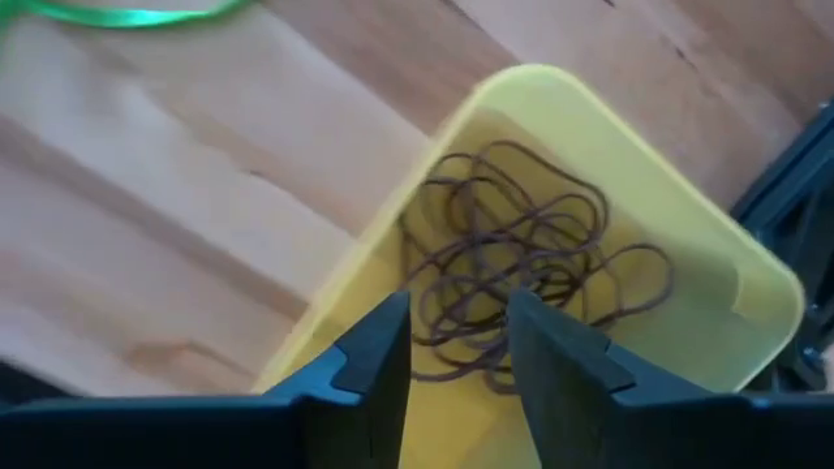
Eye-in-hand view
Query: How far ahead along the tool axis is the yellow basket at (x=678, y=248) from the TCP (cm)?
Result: 6.2
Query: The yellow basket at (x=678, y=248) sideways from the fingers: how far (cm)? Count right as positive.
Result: 9.2
